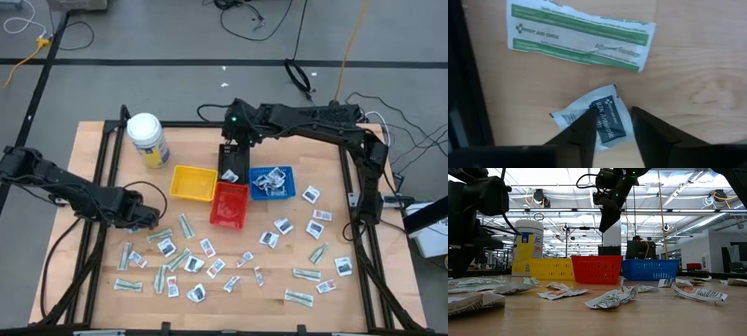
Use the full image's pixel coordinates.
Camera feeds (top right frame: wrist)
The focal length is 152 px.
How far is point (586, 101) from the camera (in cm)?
10.7
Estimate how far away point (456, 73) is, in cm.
8.1
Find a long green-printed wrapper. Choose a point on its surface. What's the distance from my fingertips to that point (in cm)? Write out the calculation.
Where the fingertips would meet: at (612, 112), depth ~ 11.0 cm
Long green-printed wrapper: at (581, 34), depth ~ 9.3 cm
Ahead = object depth - fingertip depth = 9.3 - 11.0 = -1.7 cm
Right of the fingertips ~ -2.1 cm
Down from the fingertips ~ -5.0 cm
Straight-line distance = sqrt(ahead**2 + right**2 + down**2) = sqrt((-1.7)**2 + (-2.1)**2 + (-5.0)**2) = 5.7 cm
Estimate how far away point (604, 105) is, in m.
0.105
